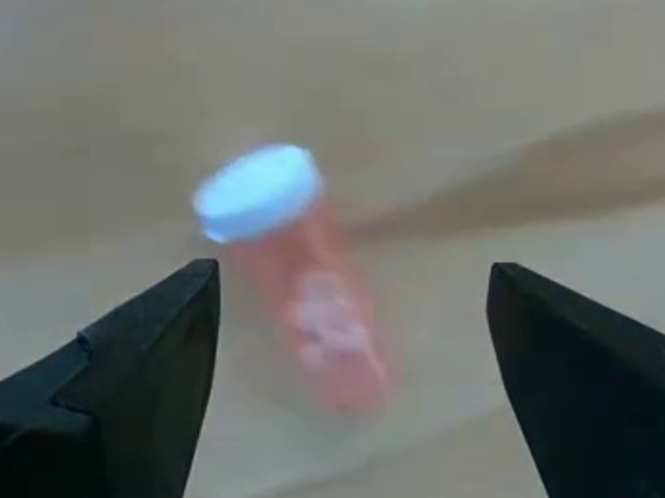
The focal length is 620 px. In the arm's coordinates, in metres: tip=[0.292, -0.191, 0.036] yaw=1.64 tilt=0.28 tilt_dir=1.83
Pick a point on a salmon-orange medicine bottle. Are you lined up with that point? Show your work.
Salmon-orange medicine bottle: at (315, 294)
Where the gripper would land: (305, 215)
Error right in the image: about 0.004 m
Error up in the image: about -0.026 m
Image right, in the arm's axes = (cos(yaw), sin(yaw)) = (cos(1.64), sin(1.64)) = (-0.069, 0.998)
Image up, in the arm's axes = (-sin(yaw), cos(yaw)) = (-0.998, -0.069)
Move = error right * image right + error up * image up = 0.004 * (-0.069, 0.998) + (-0.026) * (-0.998, -0.069) = (0.026, 0.006) m
Goal = tip + move = (0.292, -0.191) + (0.026, 0.006) = (0.318, -0.185) m
Distance to move = sqrt(0.026^2 + 0.006^2) = 0.027 m
Lined up (within 0.02 m)? 0.027 >= 0.02, so no
